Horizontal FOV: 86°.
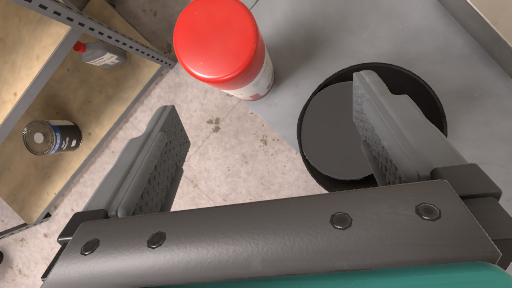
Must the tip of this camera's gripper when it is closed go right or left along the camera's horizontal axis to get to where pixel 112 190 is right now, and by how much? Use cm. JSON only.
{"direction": "left", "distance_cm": 5.6}

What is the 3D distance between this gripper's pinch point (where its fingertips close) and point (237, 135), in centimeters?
114.8

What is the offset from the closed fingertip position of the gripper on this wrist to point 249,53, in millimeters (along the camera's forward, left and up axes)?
(42, 9, 46)

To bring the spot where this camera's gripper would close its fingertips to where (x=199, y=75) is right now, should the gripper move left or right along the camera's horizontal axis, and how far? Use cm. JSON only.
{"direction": "left", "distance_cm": 4.6}

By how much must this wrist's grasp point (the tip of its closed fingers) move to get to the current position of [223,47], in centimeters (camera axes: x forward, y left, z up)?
(4.3, 2.8, 5.1)

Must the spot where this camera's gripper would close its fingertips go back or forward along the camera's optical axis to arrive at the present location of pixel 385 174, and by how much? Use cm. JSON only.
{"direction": "back", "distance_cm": 4.3}

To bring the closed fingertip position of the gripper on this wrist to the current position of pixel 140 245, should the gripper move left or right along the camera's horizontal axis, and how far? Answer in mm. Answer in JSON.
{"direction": "left", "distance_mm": 32}

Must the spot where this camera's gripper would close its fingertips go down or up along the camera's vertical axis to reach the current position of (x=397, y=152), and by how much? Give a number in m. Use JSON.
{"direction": "down", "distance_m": 0.021}

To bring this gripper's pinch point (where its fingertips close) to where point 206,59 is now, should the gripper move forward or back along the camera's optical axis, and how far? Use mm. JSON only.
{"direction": "forward", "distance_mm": 46}

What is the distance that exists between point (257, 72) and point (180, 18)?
0.236 feet

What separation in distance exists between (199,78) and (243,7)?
0.058 m

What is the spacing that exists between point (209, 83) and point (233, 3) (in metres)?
0.058

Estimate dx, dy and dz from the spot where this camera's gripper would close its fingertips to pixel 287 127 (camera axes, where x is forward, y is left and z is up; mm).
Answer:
(216, -38, 4)

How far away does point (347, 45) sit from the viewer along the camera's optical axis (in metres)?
0.350

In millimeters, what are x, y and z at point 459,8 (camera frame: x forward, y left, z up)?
(313, -232, 154)

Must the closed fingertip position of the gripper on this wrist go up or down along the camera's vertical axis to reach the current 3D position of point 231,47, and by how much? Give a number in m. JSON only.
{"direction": "up", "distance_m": 0.050}

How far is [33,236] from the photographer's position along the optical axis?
1.494m

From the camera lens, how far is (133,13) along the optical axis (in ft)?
4.315

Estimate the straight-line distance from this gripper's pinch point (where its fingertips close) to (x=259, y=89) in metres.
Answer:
0.154

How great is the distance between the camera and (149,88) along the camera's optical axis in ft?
4.381
